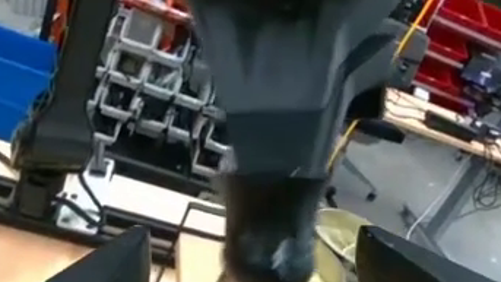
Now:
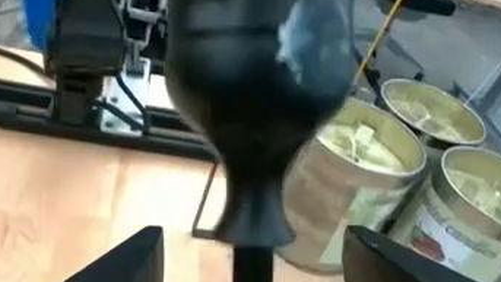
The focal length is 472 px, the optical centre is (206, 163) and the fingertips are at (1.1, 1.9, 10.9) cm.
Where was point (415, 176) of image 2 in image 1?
out of view
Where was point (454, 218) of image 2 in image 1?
out of view
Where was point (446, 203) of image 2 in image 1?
out of view
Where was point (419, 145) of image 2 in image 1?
[342, 271]
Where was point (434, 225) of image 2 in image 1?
out of view
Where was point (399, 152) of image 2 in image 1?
[325, 276]
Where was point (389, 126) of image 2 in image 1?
[318, 250]
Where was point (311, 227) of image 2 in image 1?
out of view
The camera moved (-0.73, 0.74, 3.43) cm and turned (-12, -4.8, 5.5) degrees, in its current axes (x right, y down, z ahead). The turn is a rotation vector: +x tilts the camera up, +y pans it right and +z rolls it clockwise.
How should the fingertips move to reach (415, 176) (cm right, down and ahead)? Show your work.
Match in image 1: out of view, so can't triangulate
Depth ≈ 26.5 cm
Right of the camera = (x - centre x) * depth / focal length = (415 - 206) * 26.5 / 472 = 11.7 cm
Down from the camera = (y - centre y) * depth / focal length = (176 - 163) * 26.5 / 472 = 0.7 cm
Offset = (right, down, depth) - fingertips = (11.7, 0.7, 26.5) - (1.1, 1.9, 10.9) = (10.6, -1.2, 15.6) cm
Between the fingers? no
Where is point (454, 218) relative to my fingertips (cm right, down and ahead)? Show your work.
Match in image 1: out of view, so can't triangulate
Depth ≈ 26.0 cm
Right of the camera ≈ 13.8 cm
Down from the camera ≈ 3.1 cm
Offset = (right, down, depth) - fingertips = (13.8, 3.1, 26.0) - (1.1, 1.9, 10.9) = (12.7, 1.2, 15.1) cm
Between the fingers? no
